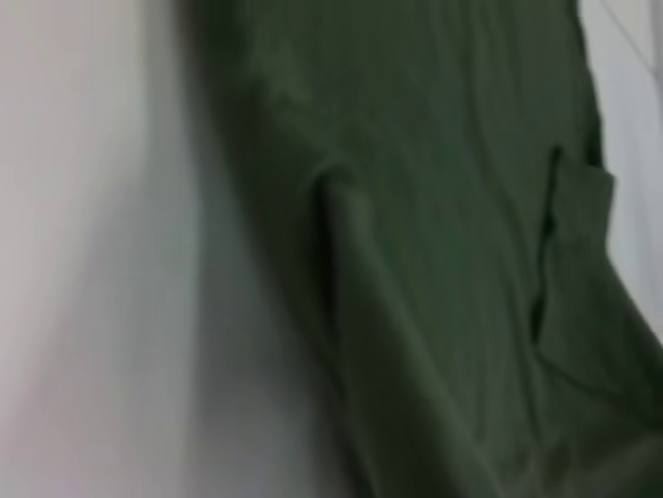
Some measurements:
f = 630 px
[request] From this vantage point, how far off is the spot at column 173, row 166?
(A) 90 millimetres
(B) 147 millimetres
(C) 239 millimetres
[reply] C
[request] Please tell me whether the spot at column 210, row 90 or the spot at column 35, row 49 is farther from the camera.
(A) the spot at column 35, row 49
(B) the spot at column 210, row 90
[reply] B
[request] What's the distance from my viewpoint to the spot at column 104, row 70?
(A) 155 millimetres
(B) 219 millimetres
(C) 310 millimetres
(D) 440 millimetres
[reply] B
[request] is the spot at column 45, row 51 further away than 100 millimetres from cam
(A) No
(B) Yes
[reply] B
